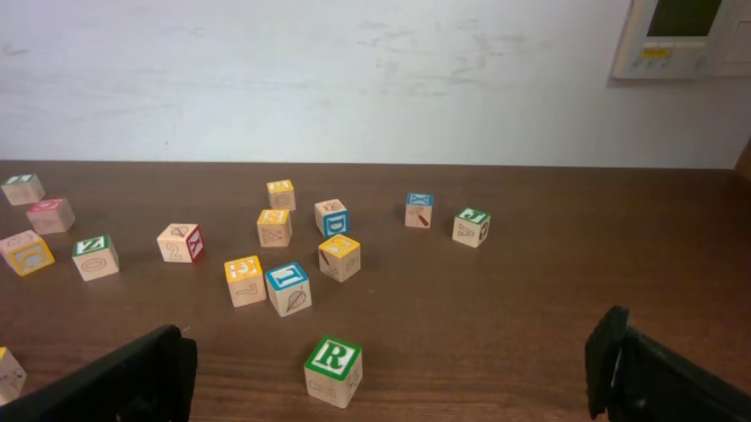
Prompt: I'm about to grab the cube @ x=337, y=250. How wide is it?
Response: approximately 3.9 cm

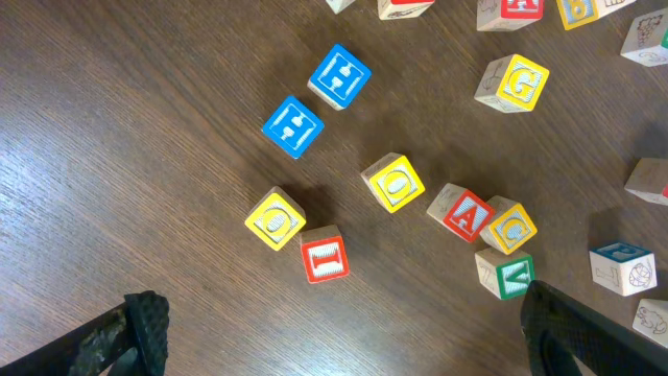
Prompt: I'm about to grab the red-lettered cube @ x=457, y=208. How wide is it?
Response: approximately 4.0 cm

